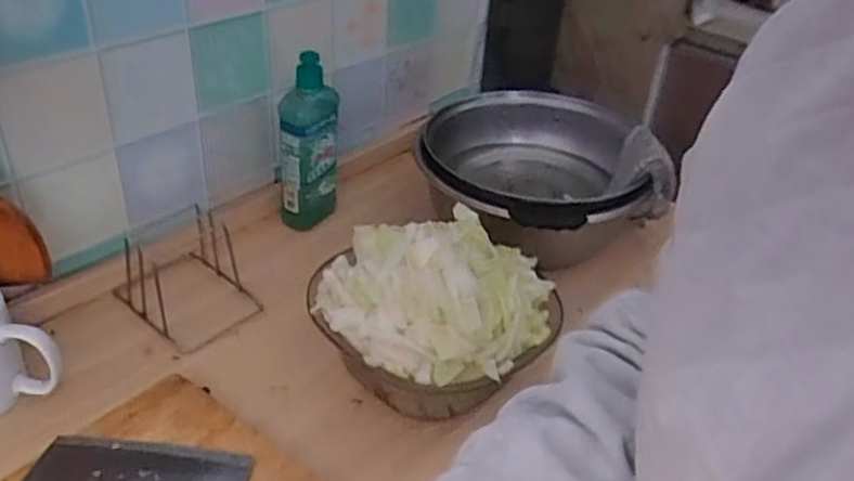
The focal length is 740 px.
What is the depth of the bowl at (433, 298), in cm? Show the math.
Edge pixels: (355, 226), (493, 394)
Physical size ≈ 20.0 cm
Size in pixels = √((493 - 355)² + (394 - 226)²) = 217 px
Distance from the camera = focal length · physical size / size in pixels = 740 · 20.0 / 217 = 68.2 cm
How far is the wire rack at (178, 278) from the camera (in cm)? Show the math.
Edge pixels: (152, 221), (207, 345)
Physical size ≈ 13.6 cm
Size in pixels = √((207 - 152)² + (345 - 221)²) = 136 px
Distance from the camera = focal length · physical size / size in pixels = 740 · 13.6 / 136 = 74.0 cm
